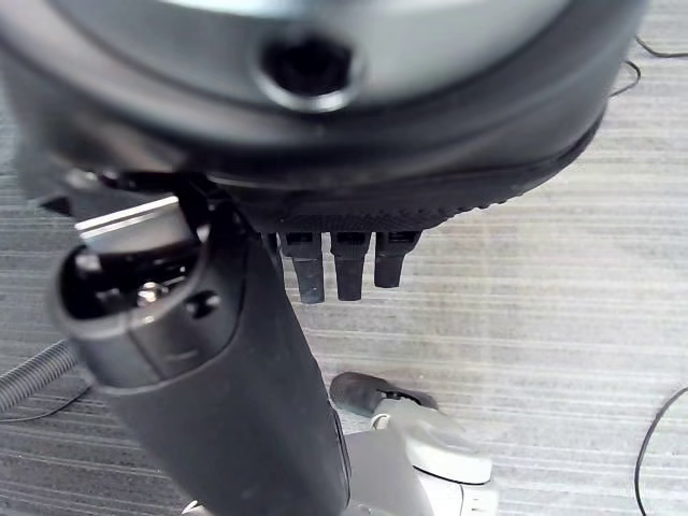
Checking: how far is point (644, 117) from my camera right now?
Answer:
22.7 in
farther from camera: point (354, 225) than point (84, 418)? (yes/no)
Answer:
no
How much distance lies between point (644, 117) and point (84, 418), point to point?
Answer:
49.4 in
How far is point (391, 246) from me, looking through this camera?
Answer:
5.4 in
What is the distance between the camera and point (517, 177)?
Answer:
2.7 in
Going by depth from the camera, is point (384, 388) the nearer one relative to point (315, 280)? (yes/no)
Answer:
no
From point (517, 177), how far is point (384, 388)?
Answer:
22.8 in
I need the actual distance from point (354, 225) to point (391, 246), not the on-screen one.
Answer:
2.1 in
